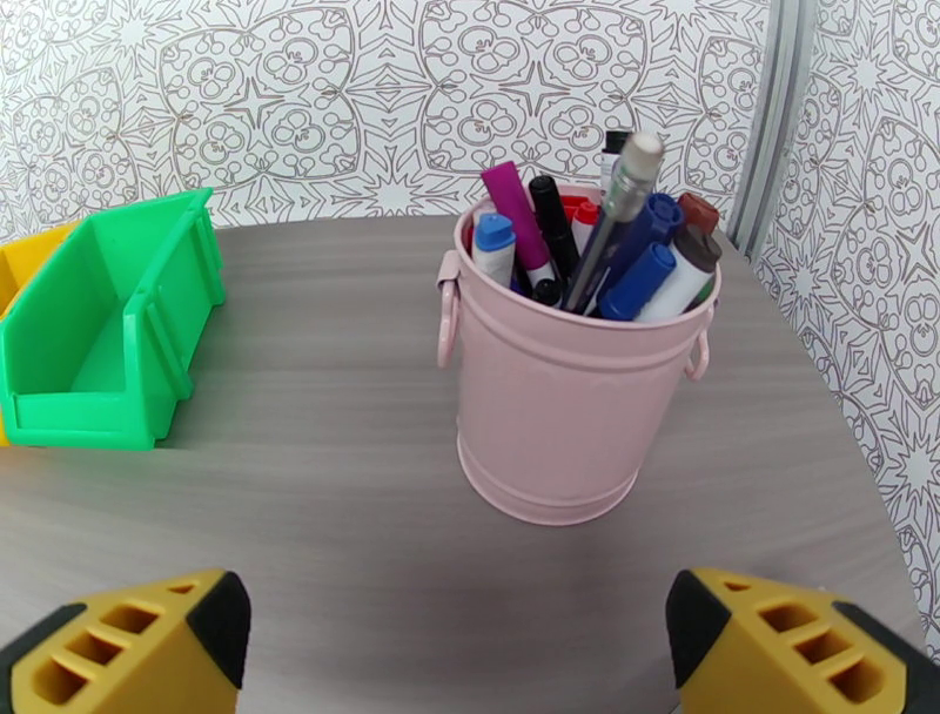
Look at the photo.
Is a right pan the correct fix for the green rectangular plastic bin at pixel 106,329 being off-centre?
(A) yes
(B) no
B
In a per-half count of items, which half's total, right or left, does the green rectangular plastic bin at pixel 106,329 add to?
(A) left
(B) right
A
